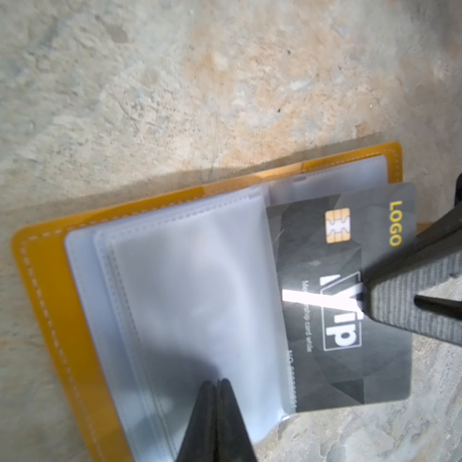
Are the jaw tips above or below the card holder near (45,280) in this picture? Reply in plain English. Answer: The jaw tips appear below the card holder near (45,280) in the picture.
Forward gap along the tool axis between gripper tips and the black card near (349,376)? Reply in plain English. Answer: Along where the gripper points, the separation between its tips and the black card near (349,376) is 1.1 centimeters.
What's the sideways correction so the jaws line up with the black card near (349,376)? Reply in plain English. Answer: The lateral shift required before the jaws line up with the black card near (349,376) is 5.6 centimeters to the right.
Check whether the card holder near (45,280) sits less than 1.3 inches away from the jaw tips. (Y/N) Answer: N
